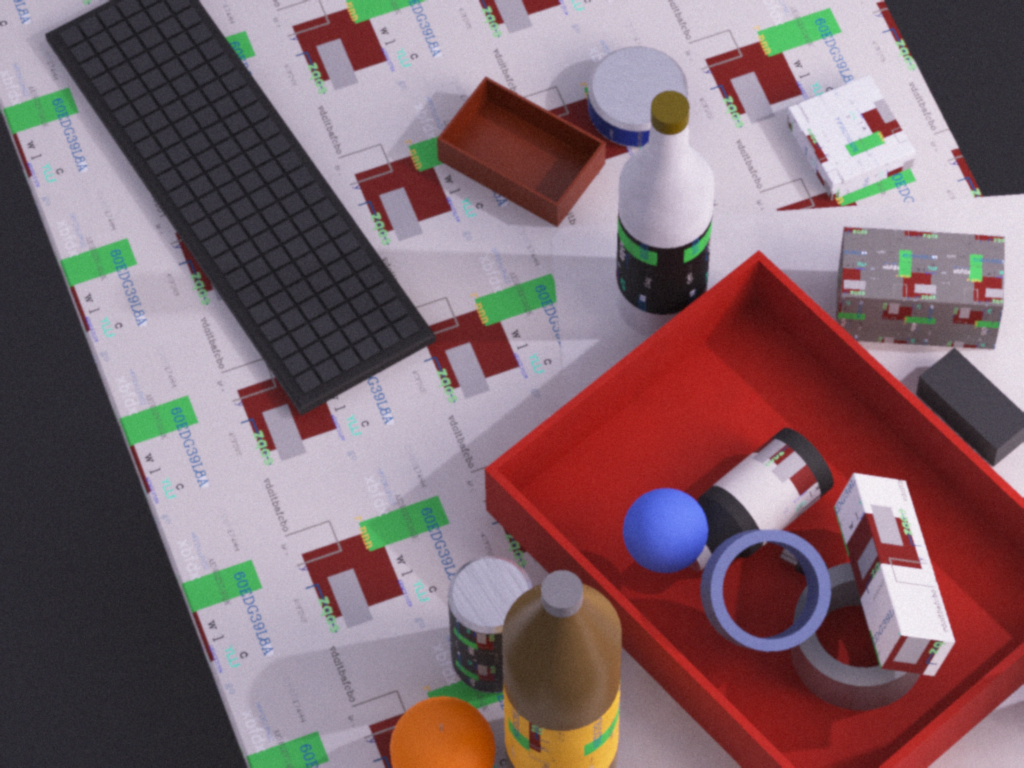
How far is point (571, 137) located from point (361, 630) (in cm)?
48.1

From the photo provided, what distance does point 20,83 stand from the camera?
3.420 m

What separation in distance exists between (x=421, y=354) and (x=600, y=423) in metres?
0.164

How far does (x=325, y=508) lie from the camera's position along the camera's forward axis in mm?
3226

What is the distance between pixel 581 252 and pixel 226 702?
0.498 meters

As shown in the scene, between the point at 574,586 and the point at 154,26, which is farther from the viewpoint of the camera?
the point at 154,26

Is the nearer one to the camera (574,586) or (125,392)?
(574,586)

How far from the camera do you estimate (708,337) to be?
3287mm

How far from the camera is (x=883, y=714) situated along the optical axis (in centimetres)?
313.2

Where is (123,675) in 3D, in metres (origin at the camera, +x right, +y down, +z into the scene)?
(-0.401, 0.301, 4.098)

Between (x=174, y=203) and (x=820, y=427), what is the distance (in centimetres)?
57.6

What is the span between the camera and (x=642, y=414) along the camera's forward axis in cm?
325.9

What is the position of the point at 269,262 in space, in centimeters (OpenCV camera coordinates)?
(-20.2, -10.1, 331.5)

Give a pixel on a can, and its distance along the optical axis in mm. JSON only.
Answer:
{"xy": [630, 92], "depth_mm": 3369}

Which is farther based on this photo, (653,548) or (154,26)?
(154,26)

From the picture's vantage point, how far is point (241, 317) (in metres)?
3.294

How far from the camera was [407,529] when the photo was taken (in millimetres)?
3216

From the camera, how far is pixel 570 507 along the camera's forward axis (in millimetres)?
3220
